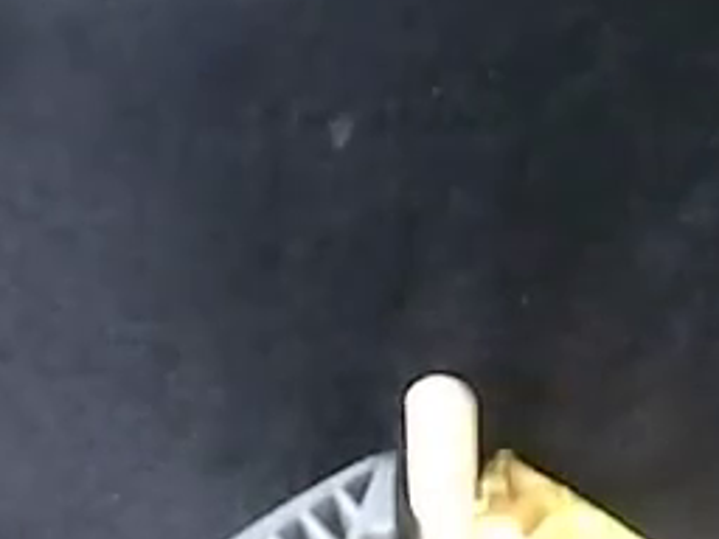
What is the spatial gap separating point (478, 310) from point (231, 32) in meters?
0.034

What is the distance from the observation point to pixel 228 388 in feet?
0.418

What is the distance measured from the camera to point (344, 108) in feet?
0.377

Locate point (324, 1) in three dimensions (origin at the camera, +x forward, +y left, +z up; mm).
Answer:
(111, 3, 23)

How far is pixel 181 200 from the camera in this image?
120 millimetres

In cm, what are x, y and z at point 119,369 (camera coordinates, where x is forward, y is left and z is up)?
(12.7, 2.3, -1.0)

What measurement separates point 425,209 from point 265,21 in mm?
22

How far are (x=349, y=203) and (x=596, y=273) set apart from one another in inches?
0.95

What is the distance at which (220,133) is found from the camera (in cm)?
11.7

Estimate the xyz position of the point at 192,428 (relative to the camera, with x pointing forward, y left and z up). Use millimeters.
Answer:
(129, 17, -16)

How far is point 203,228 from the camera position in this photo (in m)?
0.121

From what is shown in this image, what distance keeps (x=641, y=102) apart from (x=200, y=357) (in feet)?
0.160

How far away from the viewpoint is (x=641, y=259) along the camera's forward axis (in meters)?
0.117

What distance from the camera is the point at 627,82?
0.364ft

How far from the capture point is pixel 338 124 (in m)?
0.116

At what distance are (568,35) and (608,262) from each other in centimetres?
2.2

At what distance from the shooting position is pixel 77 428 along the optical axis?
0.130 m

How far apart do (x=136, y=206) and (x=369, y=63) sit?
0.026 metres
